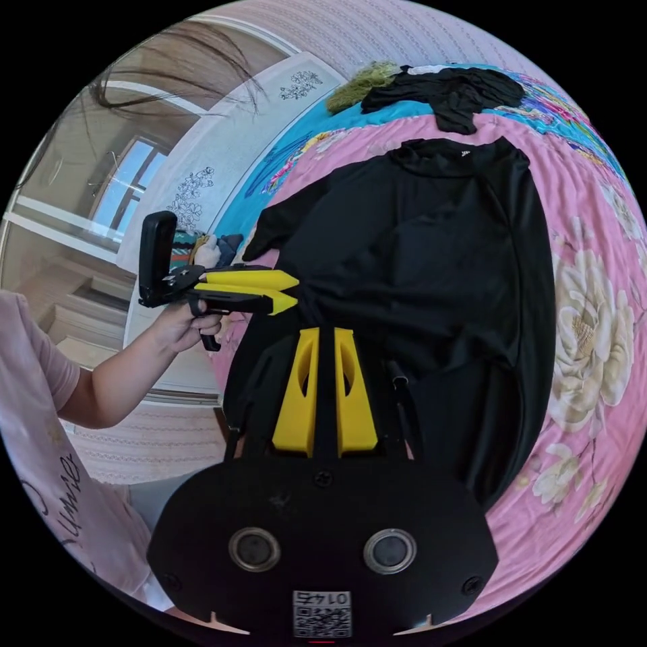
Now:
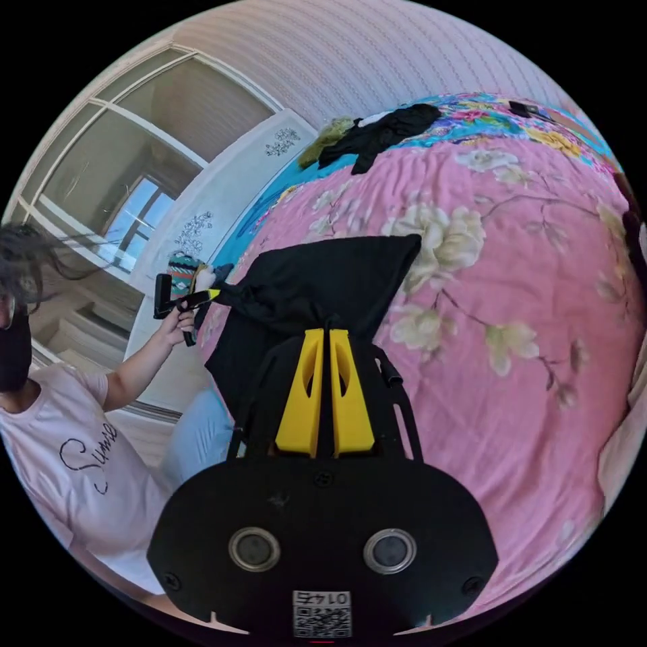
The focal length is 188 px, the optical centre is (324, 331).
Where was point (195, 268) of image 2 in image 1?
[192, 245]
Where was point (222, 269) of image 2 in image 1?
[227, 240]
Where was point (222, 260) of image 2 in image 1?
[226, 227]
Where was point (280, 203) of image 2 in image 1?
[307, 154]
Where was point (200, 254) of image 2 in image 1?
[200, 219]
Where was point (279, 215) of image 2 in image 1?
[311, 169]
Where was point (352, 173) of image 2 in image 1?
[440, 128]
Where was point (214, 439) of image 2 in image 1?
hidden
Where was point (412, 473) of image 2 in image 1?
on the gripper
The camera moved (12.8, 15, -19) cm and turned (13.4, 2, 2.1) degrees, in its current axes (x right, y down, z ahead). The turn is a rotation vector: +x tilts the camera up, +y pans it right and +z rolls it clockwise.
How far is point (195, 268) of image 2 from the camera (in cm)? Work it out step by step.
Match in image 1: (192, 245)
Lens distortion: too large to triangulate
Depth ≈ 77.8 cm
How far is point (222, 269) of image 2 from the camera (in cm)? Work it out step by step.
Match in image 1: (227, 240)
Lens distortion: too large to triangulate
Depth ≈ 96.0 cm
